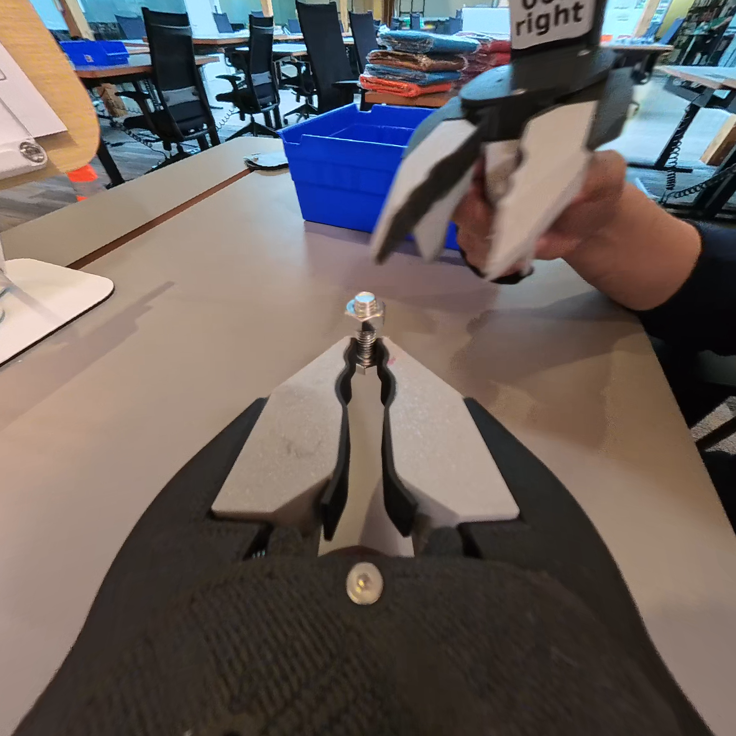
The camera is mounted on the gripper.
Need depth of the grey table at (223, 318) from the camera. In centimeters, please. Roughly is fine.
29
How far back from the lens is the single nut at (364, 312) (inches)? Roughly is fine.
5
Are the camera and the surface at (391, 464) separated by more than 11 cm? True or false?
False.
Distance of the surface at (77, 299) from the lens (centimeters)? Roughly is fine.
30
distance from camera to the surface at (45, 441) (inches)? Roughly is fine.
8
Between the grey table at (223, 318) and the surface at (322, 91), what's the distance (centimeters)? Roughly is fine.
216
